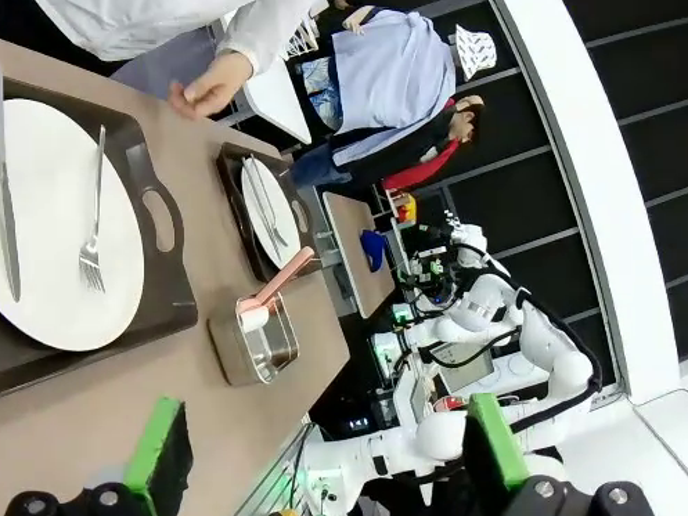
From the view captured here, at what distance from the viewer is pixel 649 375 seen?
164.88 inches

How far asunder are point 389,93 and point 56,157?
178.6 centimetres

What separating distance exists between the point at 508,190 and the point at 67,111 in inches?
183.47

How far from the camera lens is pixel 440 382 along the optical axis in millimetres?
3173

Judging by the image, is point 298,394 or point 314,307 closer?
point 298,394

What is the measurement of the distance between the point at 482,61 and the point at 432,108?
0.326m

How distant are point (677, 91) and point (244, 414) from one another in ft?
16.223

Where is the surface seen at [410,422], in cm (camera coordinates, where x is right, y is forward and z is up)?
(31.6, 226.2, -77.0)

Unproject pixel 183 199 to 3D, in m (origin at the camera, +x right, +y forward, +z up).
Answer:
(-0.241, 0.726, 0.088)

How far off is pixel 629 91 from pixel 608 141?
54.7 cm

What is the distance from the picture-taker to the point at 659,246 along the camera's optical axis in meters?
4.098

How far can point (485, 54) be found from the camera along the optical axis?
209.9cm

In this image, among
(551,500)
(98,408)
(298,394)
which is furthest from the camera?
(298,394)

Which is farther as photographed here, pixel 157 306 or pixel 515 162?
pixel 515 162

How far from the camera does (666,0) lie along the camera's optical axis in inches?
148.14

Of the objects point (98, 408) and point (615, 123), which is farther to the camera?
point (615, 123)

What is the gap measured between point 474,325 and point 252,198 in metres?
0.771

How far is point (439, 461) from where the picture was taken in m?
1.050

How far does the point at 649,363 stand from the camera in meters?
4.184

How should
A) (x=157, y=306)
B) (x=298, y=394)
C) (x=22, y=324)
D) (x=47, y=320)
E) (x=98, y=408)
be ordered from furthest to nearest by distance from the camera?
(x=298, y=394) > (x=157, y=306) > (x=98, y=408) > (x=47, y=320) > (x=22, y=324)

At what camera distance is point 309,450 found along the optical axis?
115.5cm

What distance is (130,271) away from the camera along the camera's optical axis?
1.685 ft

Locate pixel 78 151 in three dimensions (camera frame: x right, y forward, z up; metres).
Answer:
(-0.286, 0.484, 0.117)
